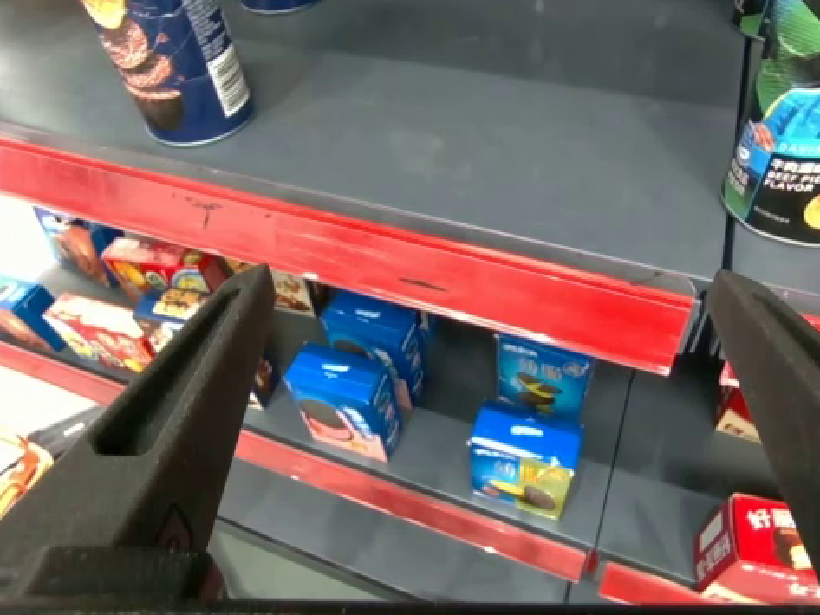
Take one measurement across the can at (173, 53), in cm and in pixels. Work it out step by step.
Actual span: about 6.1 cm
Opposite edges: (122, 78), (225, 28)
Span in the image = sqrt((225 - 122)^2 + (78 - 28)^2) = 114 px
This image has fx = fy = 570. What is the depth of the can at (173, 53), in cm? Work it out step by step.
Depth = focal length * actual span / span in the image = 570 * 6.1 / 114 = 30.5 cm
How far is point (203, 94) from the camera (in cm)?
31.1
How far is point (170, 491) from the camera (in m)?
0.074
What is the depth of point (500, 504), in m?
0.566
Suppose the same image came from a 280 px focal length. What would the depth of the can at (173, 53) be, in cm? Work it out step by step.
Depth = focal length * actual span / span in the image = 280 * 6.1 / 114 = 15.0 cm
